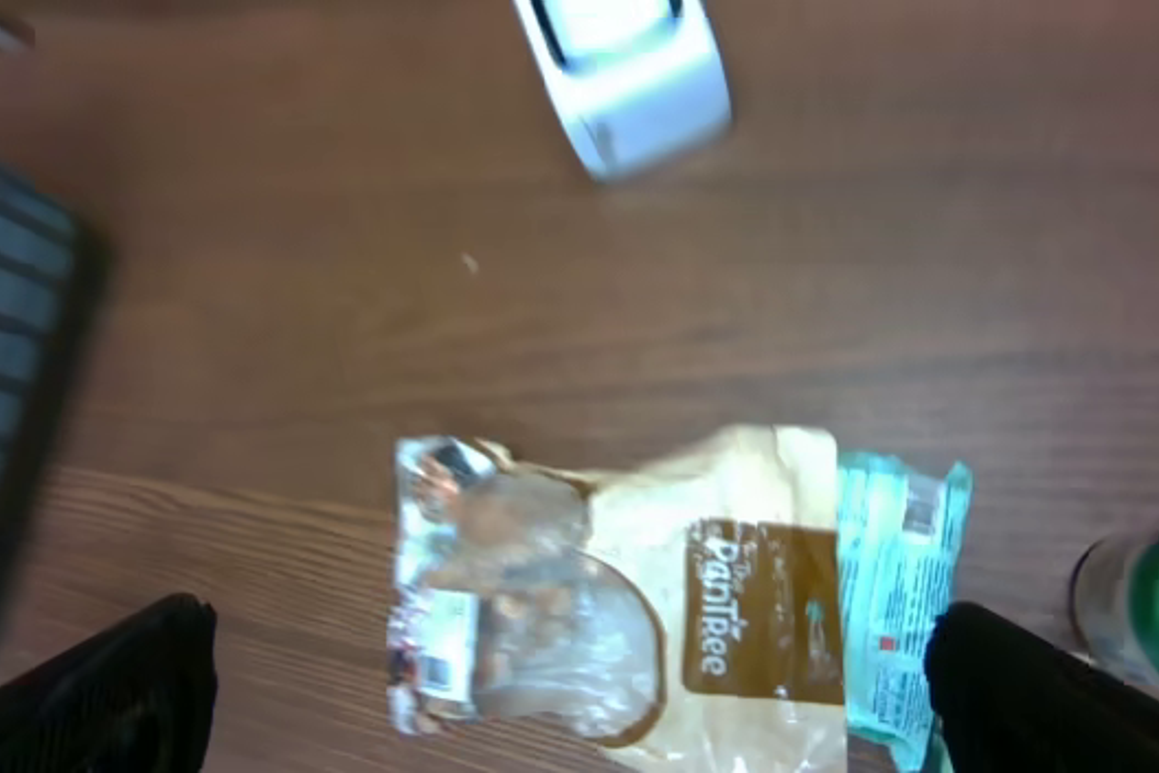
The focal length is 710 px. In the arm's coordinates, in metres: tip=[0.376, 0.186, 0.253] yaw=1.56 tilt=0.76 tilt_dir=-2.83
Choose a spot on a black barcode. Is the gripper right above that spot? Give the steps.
Black barcode: at (920, 497)
Spot straight below the gripper: (739, 599)
Gap right in the image ≈ 0.077 m
Gap up in the image ≈ 0.043 m
Image right, in the arm's axes = (cos(yaw), sin(yaw)) = (cos(1.56), sin(1.56)) = (0.011, 1.000)
Image up, in the arm's axes = (-sin(yaw), cos(yaw)) = (-1.000, 0.011)
Move = gap right * image right + gap up * image up = 0.077 * (0.011, 1.000) + 0.043 * (-1.000, 0.011) = (-0.042, 0.077) m
Goal = tip + move = (0.376, 0.186) + (-0.042, 0.077) = (0.334, 0.263) m
Length of the move = sqrt((-0.042)^2 + 0.077^2) = 0.088 m
Lined up (within 0.02 m)? 0.088 >= 0.02, so no
